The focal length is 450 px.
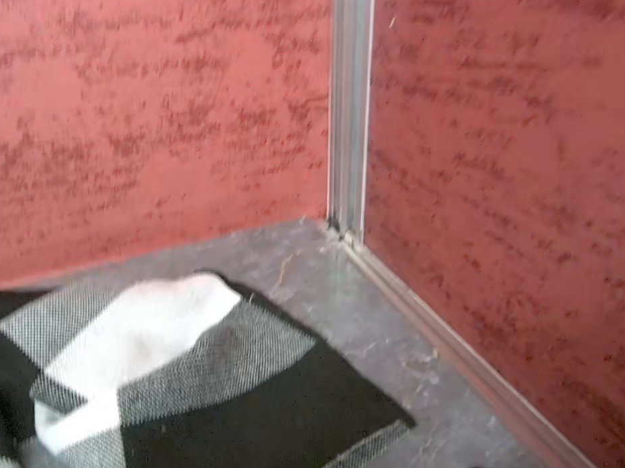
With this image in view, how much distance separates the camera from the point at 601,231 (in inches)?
11.81

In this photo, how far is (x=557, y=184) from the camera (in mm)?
320

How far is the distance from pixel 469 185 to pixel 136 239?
1.116ft

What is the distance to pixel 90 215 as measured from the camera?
0.455 metres

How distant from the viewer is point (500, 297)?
38.6 centimetres

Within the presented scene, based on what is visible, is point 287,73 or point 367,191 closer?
point 287,73

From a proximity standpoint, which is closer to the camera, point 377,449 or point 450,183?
point 377,449

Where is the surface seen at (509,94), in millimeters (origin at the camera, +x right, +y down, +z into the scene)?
(128, -88, 337)

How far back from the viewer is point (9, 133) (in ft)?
1.273

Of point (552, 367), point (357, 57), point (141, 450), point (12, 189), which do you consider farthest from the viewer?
point (357, 57)

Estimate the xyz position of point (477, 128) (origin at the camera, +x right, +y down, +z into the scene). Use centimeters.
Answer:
(11.8, -7.4, 37.1)

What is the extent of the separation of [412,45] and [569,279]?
0.715 feet

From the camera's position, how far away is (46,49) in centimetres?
37.7

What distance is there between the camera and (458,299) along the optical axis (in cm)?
43.3

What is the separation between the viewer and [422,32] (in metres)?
0.404

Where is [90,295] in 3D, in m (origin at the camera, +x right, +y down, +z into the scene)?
(-0.165, 0.043, 0.309)

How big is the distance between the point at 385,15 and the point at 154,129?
247mm

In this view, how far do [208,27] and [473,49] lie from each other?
241 millimetres

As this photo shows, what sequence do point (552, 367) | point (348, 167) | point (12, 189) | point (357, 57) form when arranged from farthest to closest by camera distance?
point (348, 167) > point (357, 57) > point (12, 189) > point (552, 367)

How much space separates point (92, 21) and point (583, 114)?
0.384 m

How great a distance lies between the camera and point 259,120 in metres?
0.502

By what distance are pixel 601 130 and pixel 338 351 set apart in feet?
0.694

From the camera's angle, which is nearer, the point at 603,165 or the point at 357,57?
the point at 603,165
